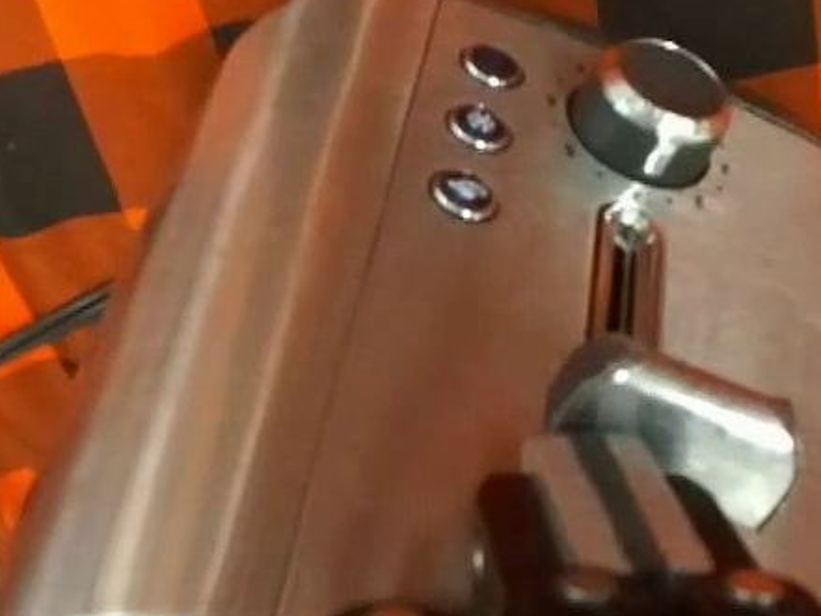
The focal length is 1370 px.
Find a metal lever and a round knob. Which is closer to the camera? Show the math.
Metal lever: at (721, 430), depth ~ 17.5 cm
Round knob: at (656, 107), depth ~ 23.6 cm
Depths: 17.5 < 23.6
Closer: metal lever
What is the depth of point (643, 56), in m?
0.24
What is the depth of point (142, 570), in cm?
16.6
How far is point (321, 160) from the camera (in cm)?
21.7
